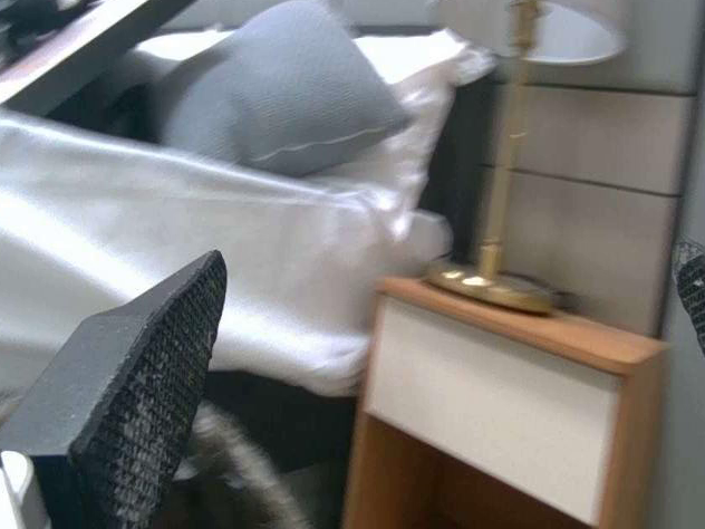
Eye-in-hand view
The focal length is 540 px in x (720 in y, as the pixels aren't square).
> What's the z-distance of the surface at (235, 157) from the camera?
0.746 meters
> What's the z-distance of the surface at (252, 419) from the camera?
0.733 meters
> What's the z-distance of the surface at (409, 205) from the camera?
0.885 meters
